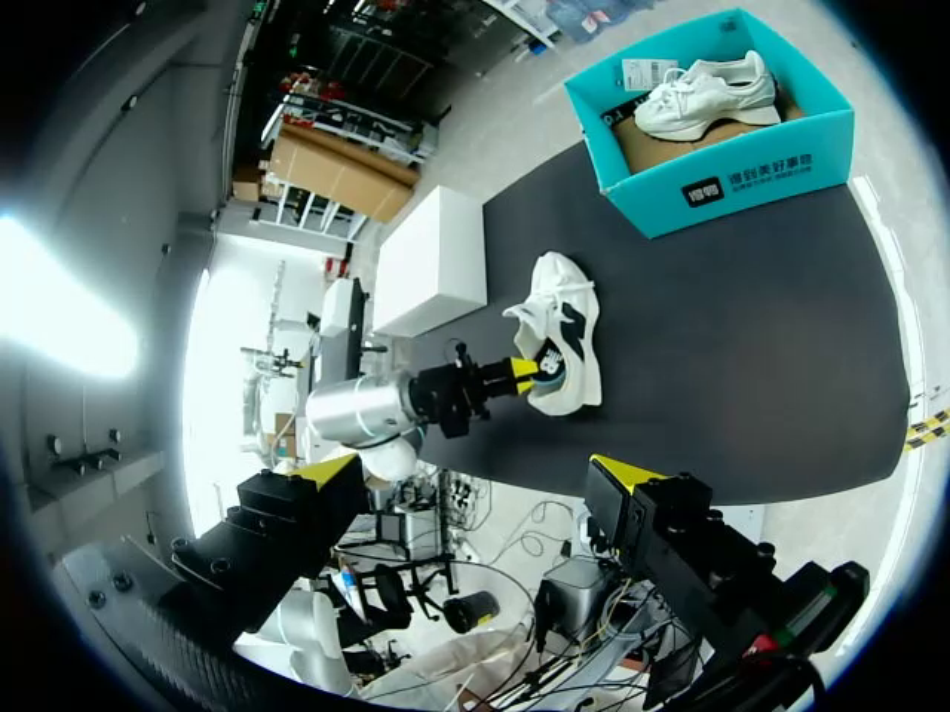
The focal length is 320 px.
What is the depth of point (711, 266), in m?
0.349
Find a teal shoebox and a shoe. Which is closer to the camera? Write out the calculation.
Teal shoebox: at (671, 186), depth ≈ 29.8 cm
Shoe: at (558, 312), depth ≈ 48.3 cm
Depths: 29.8 < 48.3
Closer to the camera: teal shoebox
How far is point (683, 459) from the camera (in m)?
0.358
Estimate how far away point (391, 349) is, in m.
2.301
